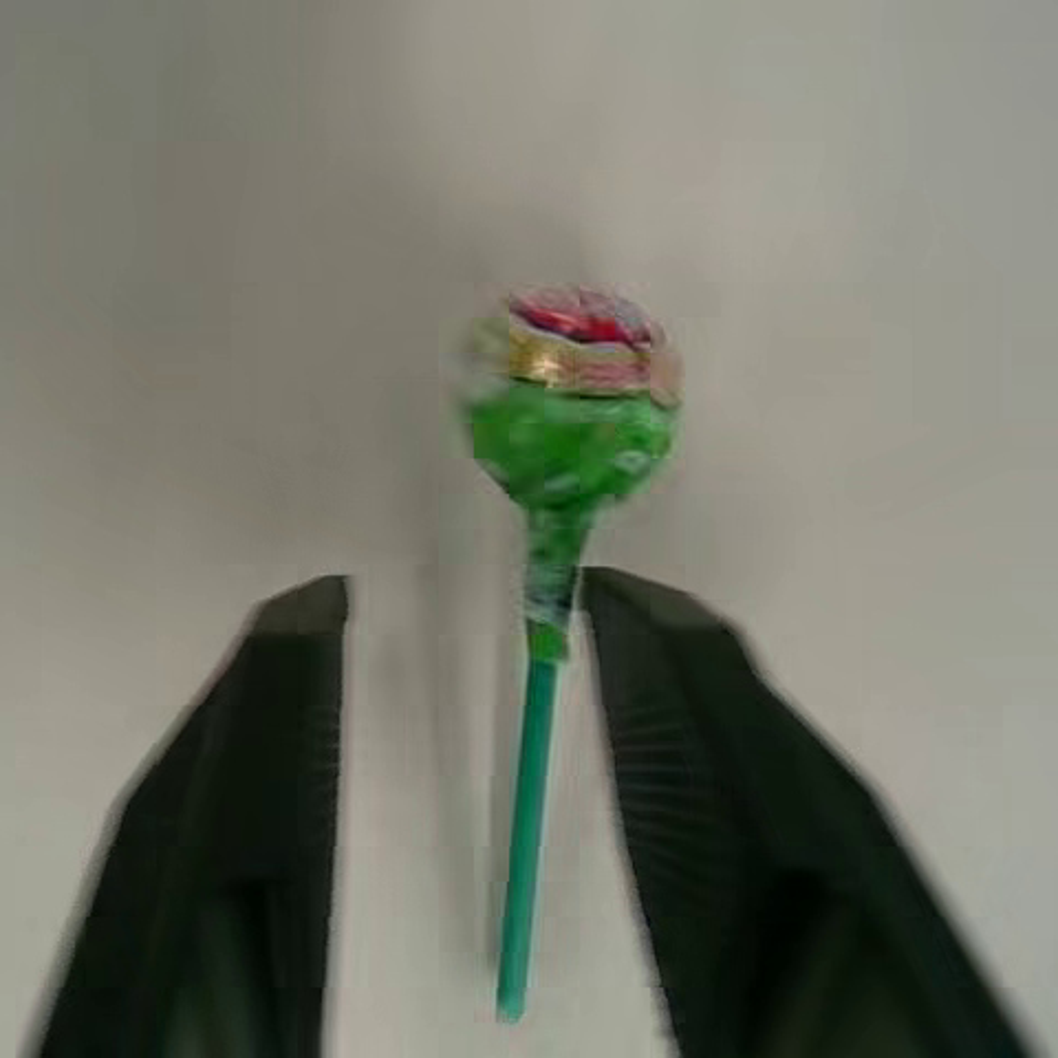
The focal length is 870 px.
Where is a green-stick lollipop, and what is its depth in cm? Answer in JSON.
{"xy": [574, 406], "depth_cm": 9.3}
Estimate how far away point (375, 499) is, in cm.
11.4
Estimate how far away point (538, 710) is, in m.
0.11
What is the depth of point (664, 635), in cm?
7.8
